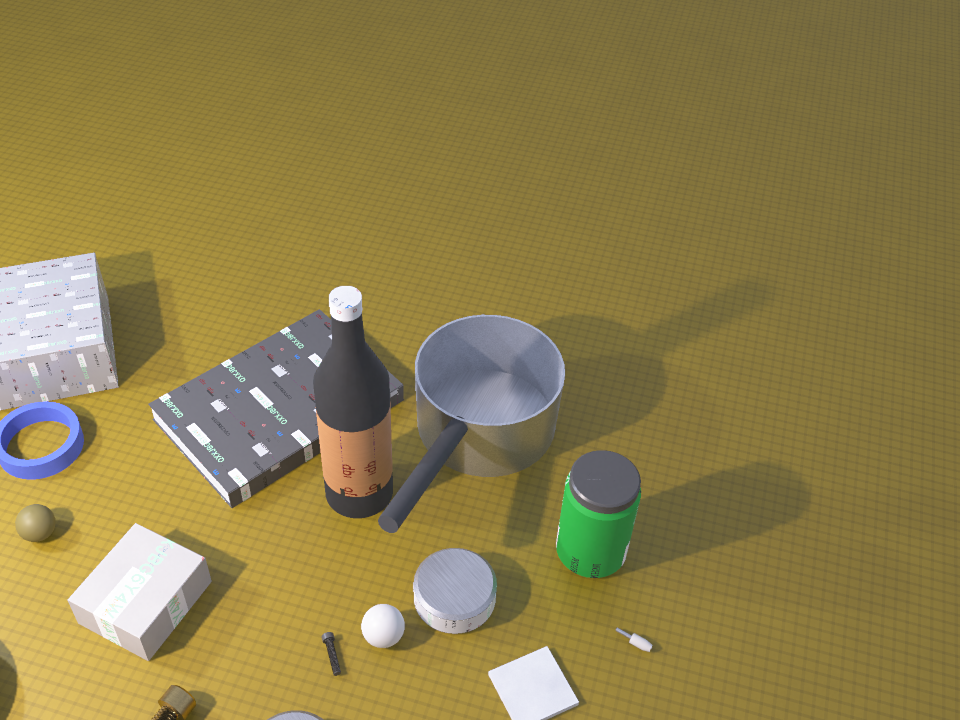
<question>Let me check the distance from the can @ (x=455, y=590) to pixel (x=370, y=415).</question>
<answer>20 cm</answer>
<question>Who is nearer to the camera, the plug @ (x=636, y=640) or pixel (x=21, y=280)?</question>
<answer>The plug @ (x=636, y=640)</answer>
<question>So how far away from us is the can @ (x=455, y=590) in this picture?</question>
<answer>111 cm</answer>
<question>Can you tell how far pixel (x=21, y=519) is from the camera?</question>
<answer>114 cm</answer>
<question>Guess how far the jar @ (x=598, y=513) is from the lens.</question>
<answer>108 cm</answer>
